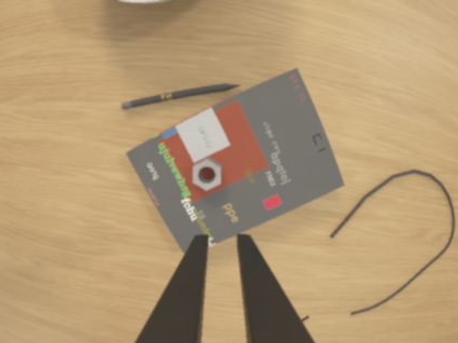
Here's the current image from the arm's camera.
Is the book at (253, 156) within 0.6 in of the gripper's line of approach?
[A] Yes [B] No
B
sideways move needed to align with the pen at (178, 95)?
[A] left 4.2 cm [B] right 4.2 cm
A
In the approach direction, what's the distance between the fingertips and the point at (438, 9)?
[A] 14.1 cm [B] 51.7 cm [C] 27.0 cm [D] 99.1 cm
A
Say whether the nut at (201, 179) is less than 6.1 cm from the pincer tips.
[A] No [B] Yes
A
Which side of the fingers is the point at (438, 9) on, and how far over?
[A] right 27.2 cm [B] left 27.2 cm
A
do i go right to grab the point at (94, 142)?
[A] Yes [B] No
B
